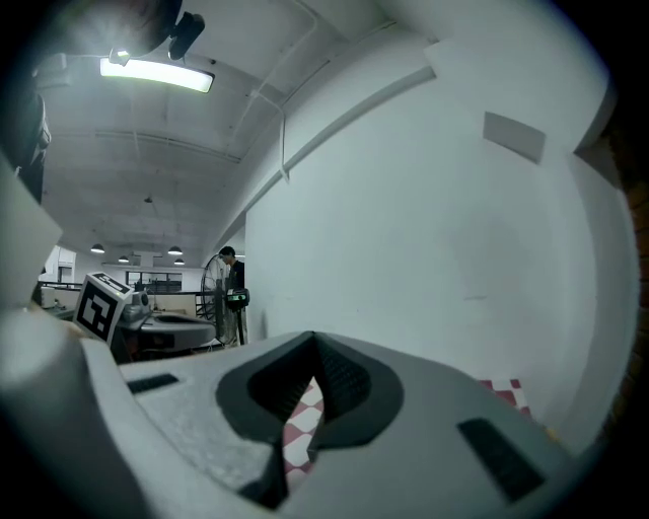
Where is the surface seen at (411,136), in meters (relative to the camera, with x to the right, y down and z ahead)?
(0.384, -0.536, 0.514)

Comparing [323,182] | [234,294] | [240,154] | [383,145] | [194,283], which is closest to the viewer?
[383,145]

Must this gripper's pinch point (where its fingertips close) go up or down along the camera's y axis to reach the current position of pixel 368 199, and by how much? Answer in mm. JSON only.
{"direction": "up", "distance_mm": 324}

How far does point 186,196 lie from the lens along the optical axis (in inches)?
85.88

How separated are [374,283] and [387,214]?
0.978 feet

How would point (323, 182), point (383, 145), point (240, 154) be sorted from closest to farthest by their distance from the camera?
point (383, 145)
point (323, 182)
point (240, 154)

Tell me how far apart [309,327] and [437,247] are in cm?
79.5

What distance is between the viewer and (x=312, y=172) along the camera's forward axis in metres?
0.930

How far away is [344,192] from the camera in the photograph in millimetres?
759

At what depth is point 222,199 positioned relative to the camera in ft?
8.185

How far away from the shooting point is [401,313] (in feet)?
1.791

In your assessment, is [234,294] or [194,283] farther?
[194,283]

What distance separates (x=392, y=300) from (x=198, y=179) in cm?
309.0

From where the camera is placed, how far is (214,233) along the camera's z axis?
283.1 cm

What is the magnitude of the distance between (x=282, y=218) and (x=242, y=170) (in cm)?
135.9

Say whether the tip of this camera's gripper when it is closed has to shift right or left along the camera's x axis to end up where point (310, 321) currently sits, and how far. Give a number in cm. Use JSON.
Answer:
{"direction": "left", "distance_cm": 7.3}

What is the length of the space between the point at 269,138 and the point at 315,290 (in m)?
1.625

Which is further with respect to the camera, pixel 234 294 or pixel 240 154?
pixel 240 154

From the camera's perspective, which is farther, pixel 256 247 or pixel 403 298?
pixel 256 247

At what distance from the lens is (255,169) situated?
149.3 cm

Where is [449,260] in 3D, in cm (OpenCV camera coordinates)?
(43.2, 0.7, 43.9)

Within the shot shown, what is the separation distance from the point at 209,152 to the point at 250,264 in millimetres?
1710

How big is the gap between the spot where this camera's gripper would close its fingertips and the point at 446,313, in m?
0.560

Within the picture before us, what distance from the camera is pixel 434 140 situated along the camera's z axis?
1.474ft

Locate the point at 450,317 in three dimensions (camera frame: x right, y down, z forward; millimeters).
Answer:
(437, 207, 419)

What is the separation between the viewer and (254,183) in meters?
1.462

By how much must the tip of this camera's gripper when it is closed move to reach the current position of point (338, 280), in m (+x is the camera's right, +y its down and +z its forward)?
(0.079, 0.060, 0.659)
